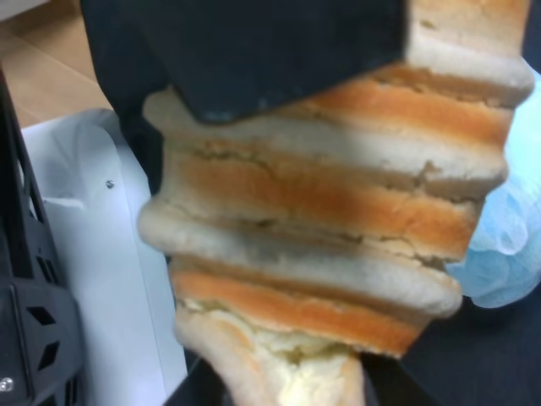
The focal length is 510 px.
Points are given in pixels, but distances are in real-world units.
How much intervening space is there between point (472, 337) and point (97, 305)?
0.38 metres

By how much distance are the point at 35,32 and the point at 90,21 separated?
0.89 m

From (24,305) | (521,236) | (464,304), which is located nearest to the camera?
(521,236)

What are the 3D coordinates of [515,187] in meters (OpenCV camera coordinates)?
(0.111, -0.008, 0.232)

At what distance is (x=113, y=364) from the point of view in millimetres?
529

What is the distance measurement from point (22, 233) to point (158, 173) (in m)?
0.15

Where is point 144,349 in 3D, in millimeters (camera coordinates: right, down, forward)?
(-127, 148, 528)

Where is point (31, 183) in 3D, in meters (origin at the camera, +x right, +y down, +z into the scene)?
(-0.223, -0.021, 0.485)

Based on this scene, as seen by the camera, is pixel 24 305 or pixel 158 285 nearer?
pixel 24 305

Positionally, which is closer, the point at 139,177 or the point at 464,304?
the point at 464,304

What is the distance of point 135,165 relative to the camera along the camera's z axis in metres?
0.55

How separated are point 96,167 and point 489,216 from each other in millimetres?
431

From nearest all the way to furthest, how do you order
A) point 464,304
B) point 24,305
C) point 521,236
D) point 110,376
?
point 521,236, point 464,304, point 24,305, point 110,376

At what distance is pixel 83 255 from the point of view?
545 millimetres

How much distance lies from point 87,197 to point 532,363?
0.44m

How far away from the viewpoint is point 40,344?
0.37 meters

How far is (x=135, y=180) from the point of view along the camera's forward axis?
54.6 cm

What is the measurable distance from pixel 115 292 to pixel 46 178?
0.15 m

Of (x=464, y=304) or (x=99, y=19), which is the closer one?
(x=464, y=304)

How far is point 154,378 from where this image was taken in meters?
0.52

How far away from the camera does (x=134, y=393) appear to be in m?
0.52

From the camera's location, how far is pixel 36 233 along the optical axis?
0.48m

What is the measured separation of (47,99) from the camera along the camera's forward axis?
1.11 metres
